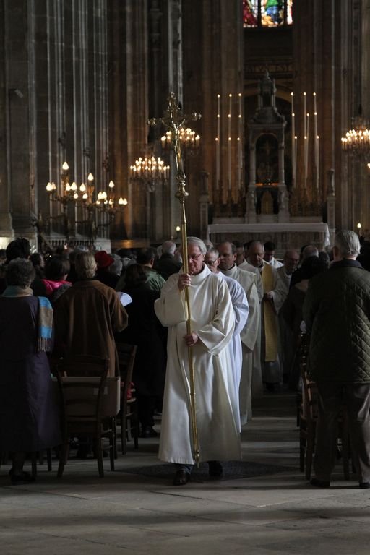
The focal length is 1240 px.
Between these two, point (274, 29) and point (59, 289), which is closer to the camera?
point (59, 289)

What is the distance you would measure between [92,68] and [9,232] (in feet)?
35.6

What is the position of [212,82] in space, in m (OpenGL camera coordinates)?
(0.93, 6.70, -42.84)

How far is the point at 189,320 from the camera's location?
30.3ft

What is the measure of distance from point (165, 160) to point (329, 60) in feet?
26.0

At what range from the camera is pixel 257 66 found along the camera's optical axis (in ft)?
205

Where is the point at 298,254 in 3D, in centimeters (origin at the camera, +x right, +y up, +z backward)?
(157, 31, -1716)

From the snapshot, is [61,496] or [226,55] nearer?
[61,496]

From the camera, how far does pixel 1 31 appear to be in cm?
2508

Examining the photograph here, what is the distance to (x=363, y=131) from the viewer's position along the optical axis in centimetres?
3631

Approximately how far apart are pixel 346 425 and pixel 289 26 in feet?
181

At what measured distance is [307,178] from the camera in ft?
127

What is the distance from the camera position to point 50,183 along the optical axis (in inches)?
985

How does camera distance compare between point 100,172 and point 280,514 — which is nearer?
point 280,514

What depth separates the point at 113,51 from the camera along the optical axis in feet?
126

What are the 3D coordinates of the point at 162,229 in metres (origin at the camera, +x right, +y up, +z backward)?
(-0.71, 1.54, -39.91)

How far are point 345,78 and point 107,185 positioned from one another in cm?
1195

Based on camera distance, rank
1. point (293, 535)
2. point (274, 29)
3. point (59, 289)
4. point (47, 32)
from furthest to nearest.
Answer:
1. point (274, 29)
2. point (47, 32)
3. point (59, 289)
4. point (293, 535)

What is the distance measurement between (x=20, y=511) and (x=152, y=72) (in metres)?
33.7

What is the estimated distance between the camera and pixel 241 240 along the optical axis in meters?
33.0

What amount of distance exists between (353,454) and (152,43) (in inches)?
1307

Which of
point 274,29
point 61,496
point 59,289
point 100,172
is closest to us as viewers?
point 61,496

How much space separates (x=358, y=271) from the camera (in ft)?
29.0
